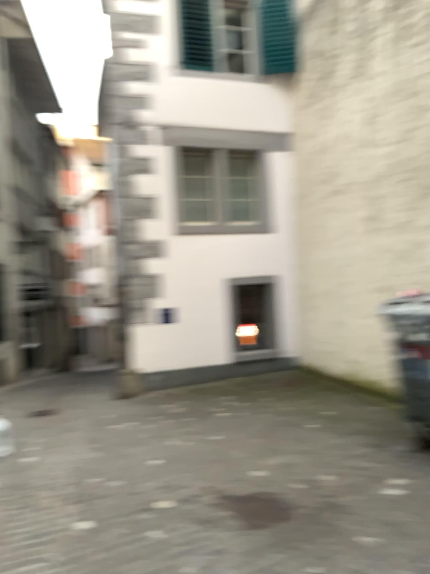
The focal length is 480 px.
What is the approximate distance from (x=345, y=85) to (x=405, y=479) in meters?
2.82

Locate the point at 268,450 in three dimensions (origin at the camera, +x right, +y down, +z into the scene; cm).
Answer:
(49, 152, 445)

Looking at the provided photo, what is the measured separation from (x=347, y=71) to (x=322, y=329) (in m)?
1.08

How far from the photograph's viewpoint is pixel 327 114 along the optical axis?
2.19m

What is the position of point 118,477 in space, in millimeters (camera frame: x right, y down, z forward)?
(-842, 1665, 4199)

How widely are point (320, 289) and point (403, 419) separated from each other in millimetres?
2976

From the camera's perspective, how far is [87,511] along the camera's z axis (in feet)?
11.8

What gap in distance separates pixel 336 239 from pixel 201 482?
269 centimetres

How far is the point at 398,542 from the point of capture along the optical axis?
270 centimetres

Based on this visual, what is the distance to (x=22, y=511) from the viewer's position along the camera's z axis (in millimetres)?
3775

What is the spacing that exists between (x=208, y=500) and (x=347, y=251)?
2482 millimetres

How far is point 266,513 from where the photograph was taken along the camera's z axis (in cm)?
323

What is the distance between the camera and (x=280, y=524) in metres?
3.06

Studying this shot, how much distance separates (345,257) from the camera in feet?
6.05

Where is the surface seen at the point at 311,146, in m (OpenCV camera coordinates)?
(0.51, -0.74, 2.59)

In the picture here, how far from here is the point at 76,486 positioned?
4.11 metres

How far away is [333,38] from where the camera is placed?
7.68 feet
